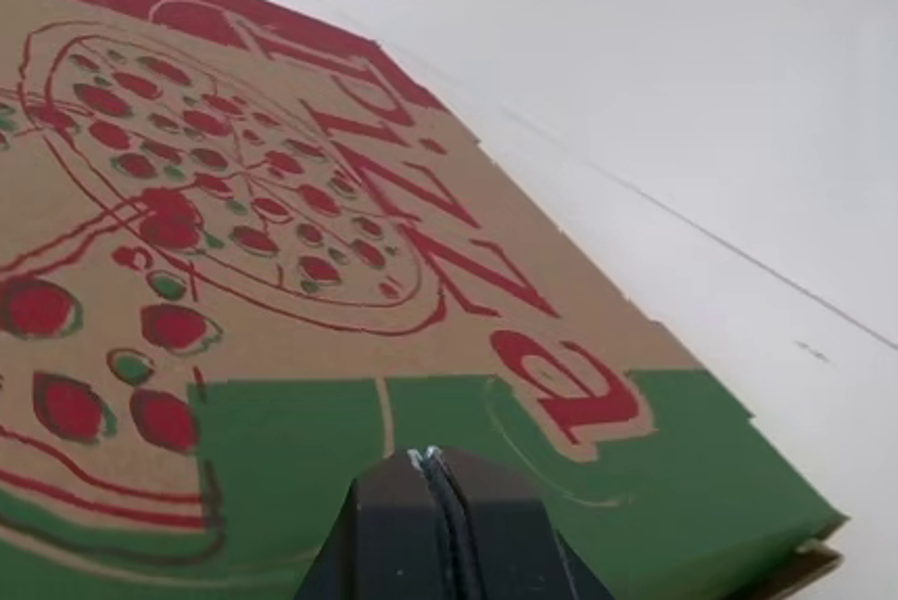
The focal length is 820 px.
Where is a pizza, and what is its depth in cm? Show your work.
Pixel: (243, 201)
Edge pixels: (26, 54), (429, 323)
Apparent size = √((429 − 26)² + (323 − 54)²) = 485 px
Real size ≈ 9.3 cm
Depth = focal length × real size ÷ apparent size = 820 × 9.3 ÷ 485 = 15.7 cm
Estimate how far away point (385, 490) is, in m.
0.083
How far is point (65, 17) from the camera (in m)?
0.175
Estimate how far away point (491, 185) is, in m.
0.220
